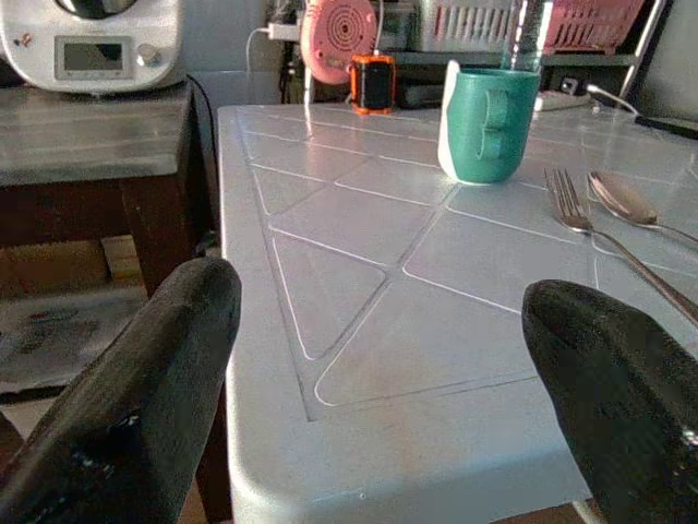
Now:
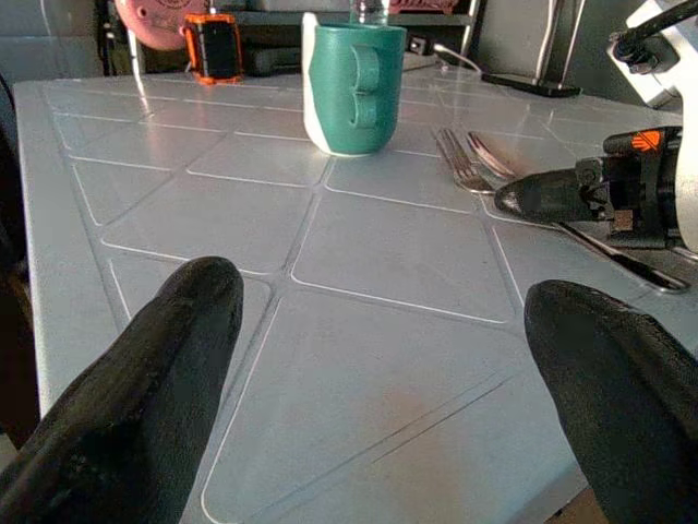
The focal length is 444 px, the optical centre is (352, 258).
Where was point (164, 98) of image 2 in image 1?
[325, 124]
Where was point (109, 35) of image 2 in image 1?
[290, 71]
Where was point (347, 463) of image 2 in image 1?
[415, 393]
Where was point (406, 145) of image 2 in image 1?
[531, 180]
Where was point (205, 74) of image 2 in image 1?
[361, 105]
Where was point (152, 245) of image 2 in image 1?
[303, 233]
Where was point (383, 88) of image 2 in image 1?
[510, 127]
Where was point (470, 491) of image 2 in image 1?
[504, 432]
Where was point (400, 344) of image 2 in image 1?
[478, 329]
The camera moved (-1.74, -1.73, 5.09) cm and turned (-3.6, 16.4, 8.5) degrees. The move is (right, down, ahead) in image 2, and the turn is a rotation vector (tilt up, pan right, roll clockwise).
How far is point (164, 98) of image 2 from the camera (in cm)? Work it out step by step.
In image 1: (325, 124)
Lens distortion: small
With the camera's turn undone = (325, 124) rotated by (3.6, -16.4, -8.5) degrees = (165, 98)
Parallax in x = 165 - 164 = 1 px, too small to triangulate
Estimated depth ~ 52.6 cm
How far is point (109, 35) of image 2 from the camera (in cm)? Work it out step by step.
In image 1: (290, 71)
Lens distortion: small
With the camera's turn undone = (290, 71) rotated by (3.6, -16.4, -8.5) degrees = (113, 40)
Parallax in y = 40 - 35 = 5 px, too small to triangulate
Estimated depth ~ 66.8 cm
